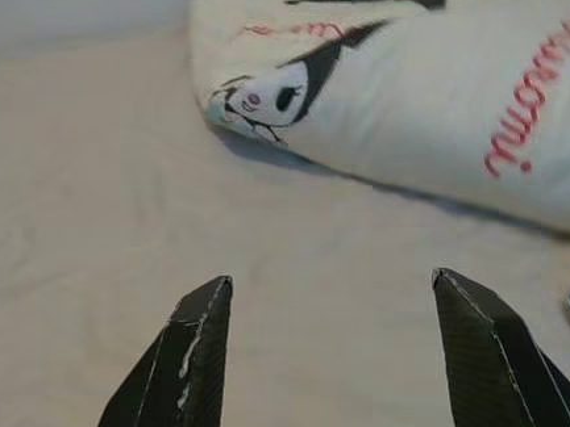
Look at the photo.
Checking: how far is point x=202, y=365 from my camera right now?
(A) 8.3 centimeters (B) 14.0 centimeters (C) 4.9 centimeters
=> A
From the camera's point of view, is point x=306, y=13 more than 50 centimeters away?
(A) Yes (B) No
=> A
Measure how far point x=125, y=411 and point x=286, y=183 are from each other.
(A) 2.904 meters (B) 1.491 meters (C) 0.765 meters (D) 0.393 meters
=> D
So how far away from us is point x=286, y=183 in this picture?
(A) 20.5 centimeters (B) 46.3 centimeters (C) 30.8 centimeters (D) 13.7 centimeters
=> B
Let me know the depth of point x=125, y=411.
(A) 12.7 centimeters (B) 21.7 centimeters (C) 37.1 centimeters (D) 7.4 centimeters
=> D
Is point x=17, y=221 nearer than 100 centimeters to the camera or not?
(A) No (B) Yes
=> B
